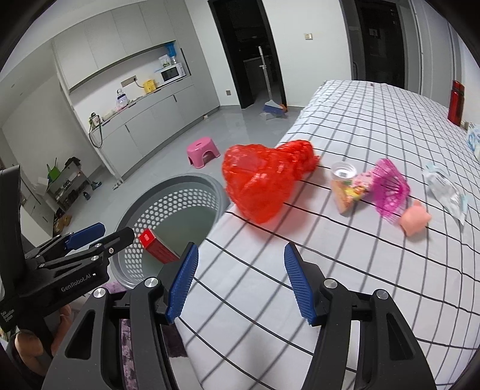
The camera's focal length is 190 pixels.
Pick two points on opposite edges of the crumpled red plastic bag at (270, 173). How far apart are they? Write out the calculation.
Real span ≈ 8.2 cm
Endpoints: (237, 145), (291, 191)
Span in the image = √((291 - 237)² + (191 - 145)²) = 71 px
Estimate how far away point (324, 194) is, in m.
0.228
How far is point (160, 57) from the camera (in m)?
1.901
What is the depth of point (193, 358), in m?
0.130
